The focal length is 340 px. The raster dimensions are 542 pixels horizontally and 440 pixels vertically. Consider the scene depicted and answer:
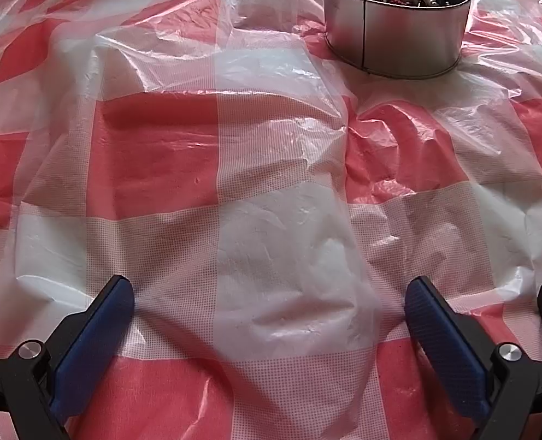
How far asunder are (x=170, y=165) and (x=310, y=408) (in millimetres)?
97

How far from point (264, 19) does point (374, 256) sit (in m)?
0.169

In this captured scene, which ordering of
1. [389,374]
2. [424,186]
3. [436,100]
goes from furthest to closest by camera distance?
1. [436,100]
2. [424,186]
3. [389,374]

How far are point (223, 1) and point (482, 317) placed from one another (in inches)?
8.99

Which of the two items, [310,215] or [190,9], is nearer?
[310,215]

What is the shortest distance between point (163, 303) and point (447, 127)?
142mm

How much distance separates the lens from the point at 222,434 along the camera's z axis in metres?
0.084

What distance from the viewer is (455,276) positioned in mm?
111

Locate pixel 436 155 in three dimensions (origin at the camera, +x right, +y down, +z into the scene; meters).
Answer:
(0.071, -0.026, 0.131)

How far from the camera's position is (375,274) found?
113 millimetres

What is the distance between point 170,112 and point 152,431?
0.119m

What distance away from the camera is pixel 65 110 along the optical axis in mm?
123

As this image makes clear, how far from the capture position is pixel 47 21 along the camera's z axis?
17.2 centimetres

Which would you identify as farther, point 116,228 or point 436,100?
point 436,100

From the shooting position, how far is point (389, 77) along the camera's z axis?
17.7 cm

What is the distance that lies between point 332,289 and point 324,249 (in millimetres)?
14

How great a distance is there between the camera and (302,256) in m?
0.109

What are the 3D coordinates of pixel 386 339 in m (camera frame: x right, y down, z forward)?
(0.038, 0.040, 0.102)

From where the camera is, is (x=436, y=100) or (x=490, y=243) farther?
(x=436, y=100)

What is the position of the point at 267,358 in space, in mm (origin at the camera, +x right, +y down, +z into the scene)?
(-1, 42, 96)

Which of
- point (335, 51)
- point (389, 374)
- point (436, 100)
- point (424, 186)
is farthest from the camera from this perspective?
point (335, 51)

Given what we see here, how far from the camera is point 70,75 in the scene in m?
0.129

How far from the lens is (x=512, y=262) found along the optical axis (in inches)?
4.32
